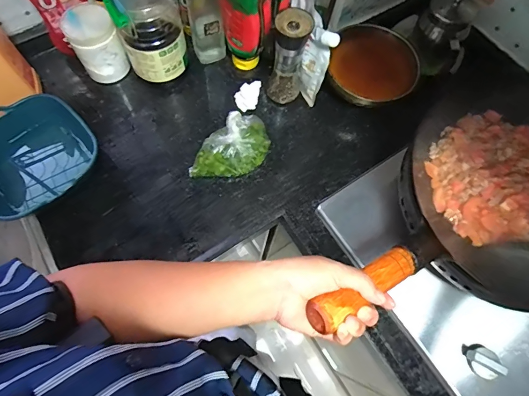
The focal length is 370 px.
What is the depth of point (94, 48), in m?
0.63
